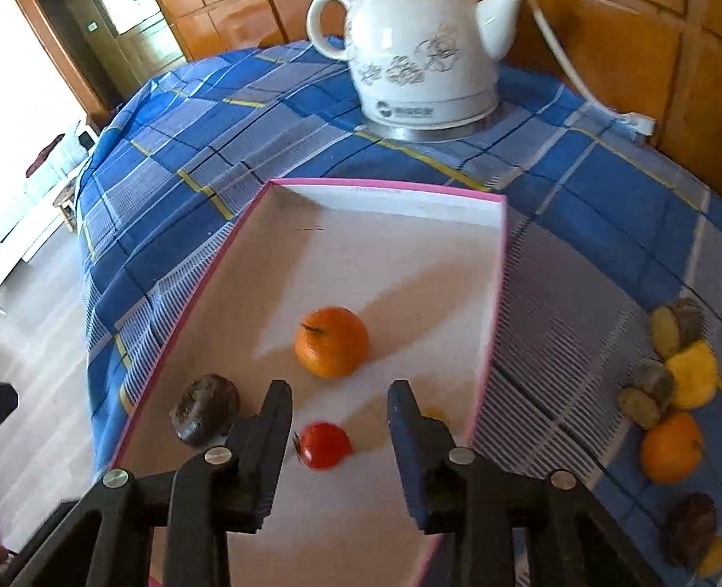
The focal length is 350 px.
The spot at pixel (343, 259) is at a depth of 24.6 centimeters.
The spot at pixel (614, 403) is at a depth of 15.8 centimeters.
The spot at pixel (423, 402) is at a depth of 18.1 centimeters.
The spot at pixel (203, 174) is at a depth of 35.8 centimeters.
The spot at pixel (283, 189) is at a depth of 27.7 centimeters.
The spot at pixel (412, 5) is at a depth of 21.3 centimeters.
The spot at pixel (567, 276) lies at roughly 20.5 centimeters from the camera.
